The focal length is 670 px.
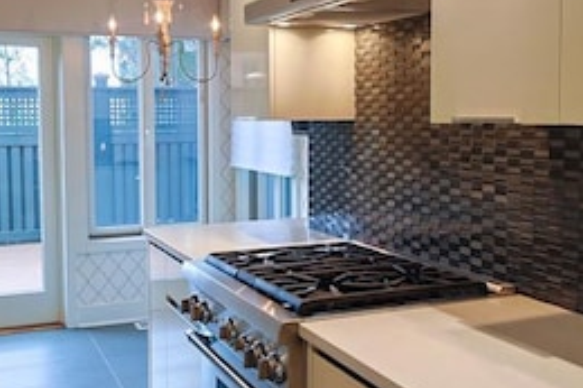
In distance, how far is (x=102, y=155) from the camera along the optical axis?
15.3ft

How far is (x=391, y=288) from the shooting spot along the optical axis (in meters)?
1.90

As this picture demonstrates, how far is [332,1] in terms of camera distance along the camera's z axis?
6.37 feet

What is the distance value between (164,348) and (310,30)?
4.69 feet

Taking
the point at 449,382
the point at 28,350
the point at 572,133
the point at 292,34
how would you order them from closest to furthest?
1. the point at 449,382
2. the point at 572,133
3. the point at 292,34
4. the point at 28,350

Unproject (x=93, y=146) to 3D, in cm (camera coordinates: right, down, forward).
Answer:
(-140, -34, 461)

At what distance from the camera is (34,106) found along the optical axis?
4.52m

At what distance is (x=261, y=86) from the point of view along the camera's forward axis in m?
2.61

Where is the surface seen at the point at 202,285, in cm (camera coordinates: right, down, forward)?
(-30, 30, 224)

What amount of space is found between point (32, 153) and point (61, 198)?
14.8 inches

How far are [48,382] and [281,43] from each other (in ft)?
7.84

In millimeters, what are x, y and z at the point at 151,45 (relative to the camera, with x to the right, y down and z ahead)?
(-1002, -1057, 4640)

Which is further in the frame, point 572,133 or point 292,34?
point 292,34

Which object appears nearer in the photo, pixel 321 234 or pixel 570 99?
pixel 570 99

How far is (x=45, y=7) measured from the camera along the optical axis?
4.16 m

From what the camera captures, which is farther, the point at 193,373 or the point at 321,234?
the point at 321,234

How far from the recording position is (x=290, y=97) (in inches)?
102

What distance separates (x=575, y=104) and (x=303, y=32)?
56.6 inches

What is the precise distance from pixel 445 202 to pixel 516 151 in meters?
0.36

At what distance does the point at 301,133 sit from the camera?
320 cm

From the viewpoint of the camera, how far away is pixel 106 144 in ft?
15.3

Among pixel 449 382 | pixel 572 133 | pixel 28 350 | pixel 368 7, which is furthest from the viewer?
pixel 28 350

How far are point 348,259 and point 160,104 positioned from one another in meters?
2.85
